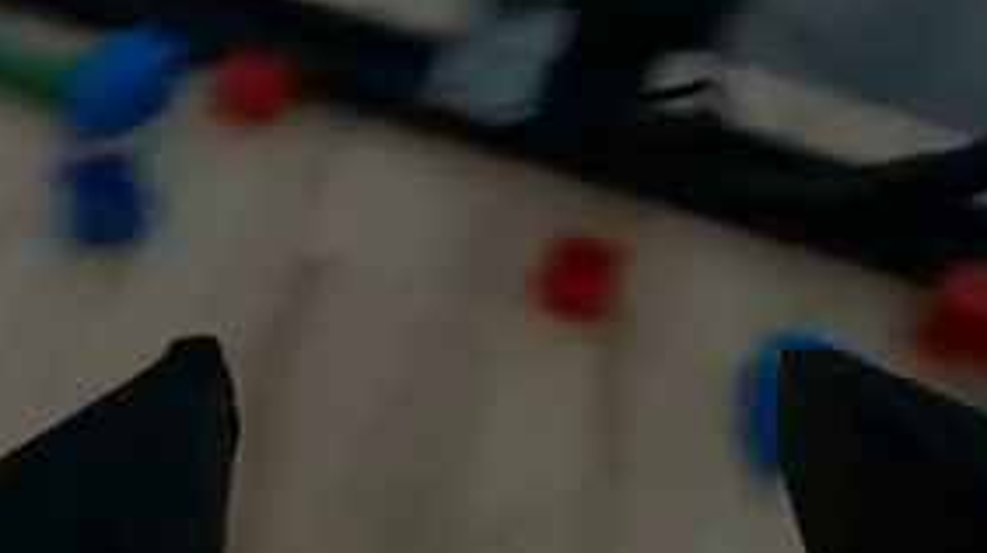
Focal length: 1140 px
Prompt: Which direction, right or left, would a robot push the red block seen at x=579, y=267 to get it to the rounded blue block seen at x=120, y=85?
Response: left

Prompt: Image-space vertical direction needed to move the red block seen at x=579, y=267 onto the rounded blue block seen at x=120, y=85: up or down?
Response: up

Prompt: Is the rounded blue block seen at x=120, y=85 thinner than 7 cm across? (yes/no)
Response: yes

